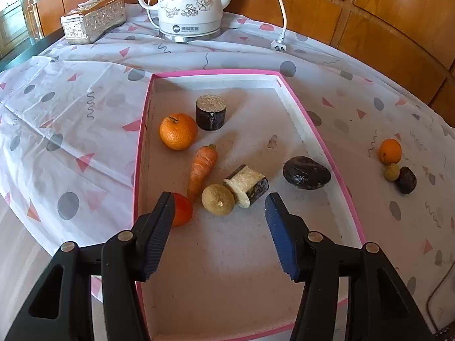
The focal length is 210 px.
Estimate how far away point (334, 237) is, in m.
0.16
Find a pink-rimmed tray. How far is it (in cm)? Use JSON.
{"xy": [301, 110], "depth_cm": 24.0}
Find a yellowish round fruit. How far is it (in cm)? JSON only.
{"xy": [218, 199], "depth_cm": 16.3}
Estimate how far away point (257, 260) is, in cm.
15.1
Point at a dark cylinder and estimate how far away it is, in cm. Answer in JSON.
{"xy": [210, 111], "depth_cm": 22.0}
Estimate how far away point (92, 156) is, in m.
0.20
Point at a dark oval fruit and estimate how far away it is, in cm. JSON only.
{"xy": [306, 173], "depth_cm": 17.3}
